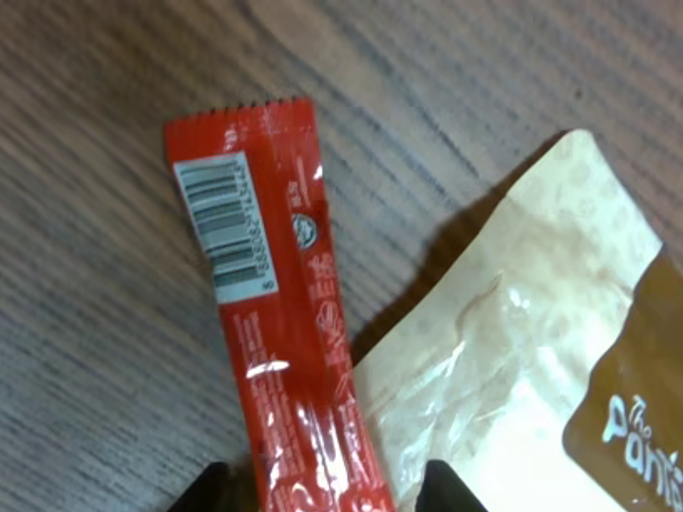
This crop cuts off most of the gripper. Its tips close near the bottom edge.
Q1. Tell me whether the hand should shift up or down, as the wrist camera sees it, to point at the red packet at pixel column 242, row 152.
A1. up

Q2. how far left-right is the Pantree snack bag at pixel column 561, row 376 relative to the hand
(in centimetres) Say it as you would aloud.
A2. right: seven centimetres

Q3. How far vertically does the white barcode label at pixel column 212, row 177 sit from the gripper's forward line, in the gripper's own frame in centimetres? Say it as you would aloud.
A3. up: five centimetres

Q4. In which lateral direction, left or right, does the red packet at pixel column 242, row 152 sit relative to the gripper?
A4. left

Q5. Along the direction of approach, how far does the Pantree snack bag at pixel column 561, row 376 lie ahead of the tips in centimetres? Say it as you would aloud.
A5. five centimetres

